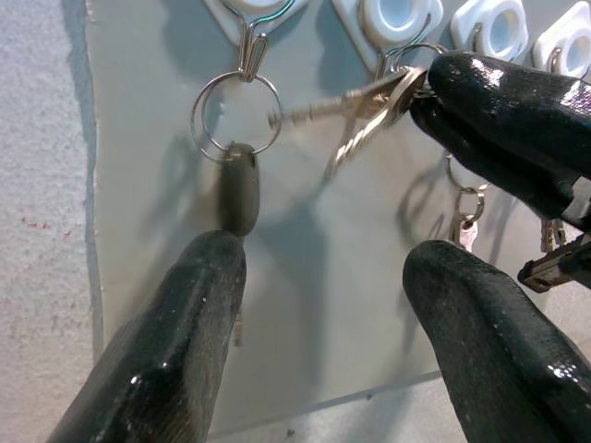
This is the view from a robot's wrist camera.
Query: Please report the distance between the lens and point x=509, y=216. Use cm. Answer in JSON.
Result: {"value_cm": 23.3}
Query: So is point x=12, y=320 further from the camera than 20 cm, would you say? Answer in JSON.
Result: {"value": false}
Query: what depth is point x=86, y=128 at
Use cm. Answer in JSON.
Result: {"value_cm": 13.0}
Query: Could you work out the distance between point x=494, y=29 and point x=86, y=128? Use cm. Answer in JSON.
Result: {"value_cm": 18.6}
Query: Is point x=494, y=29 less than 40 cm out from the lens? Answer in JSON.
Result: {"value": true}
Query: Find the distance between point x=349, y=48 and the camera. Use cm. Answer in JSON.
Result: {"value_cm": 15.7}
